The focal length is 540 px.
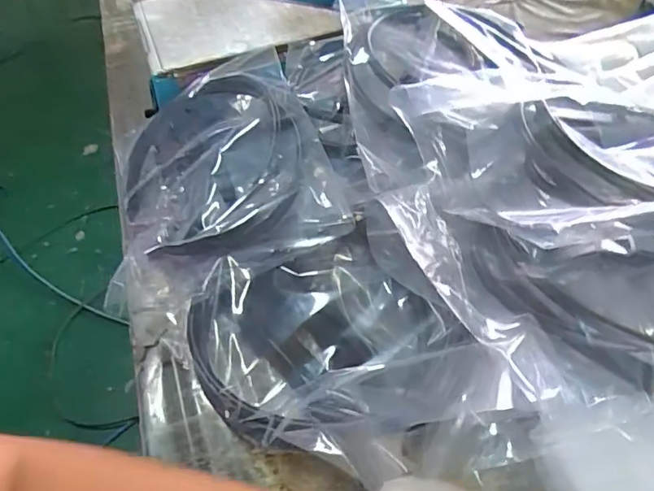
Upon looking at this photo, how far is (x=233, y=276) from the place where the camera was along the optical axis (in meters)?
0.514

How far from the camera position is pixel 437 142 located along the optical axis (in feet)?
1.584

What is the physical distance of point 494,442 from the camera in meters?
0.403

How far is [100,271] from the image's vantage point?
163.8 centimetres

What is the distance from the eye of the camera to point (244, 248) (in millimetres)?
541

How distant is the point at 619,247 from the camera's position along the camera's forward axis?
1.483ft

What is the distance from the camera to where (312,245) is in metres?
0.541

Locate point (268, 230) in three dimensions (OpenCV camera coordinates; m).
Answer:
(-0.058, -0.015, 0.544)

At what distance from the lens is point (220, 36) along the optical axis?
0.829 metres

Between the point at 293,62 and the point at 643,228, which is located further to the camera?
the point at 293,62

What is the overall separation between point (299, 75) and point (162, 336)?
0.379 m

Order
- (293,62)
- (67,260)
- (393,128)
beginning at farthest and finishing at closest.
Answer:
(67,260) > (293,62) > (393,128)

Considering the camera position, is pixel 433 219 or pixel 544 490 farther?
pixel 433 219

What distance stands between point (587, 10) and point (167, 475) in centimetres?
106.5

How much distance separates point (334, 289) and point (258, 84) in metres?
0.290

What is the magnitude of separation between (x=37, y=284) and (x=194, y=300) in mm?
1431

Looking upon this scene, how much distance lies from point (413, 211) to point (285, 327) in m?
0.158

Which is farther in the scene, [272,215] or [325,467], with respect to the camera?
[272,215]

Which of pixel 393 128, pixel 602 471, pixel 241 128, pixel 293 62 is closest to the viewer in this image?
pixel 602 471

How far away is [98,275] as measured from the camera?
5.345 ft

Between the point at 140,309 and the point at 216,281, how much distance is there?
0.307 feet

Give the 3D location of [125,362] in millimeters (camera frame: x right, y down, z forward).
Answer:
(-572, 334, 1543)

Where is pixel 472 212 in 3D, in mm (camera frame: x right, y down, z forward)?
(121, -27, 452)
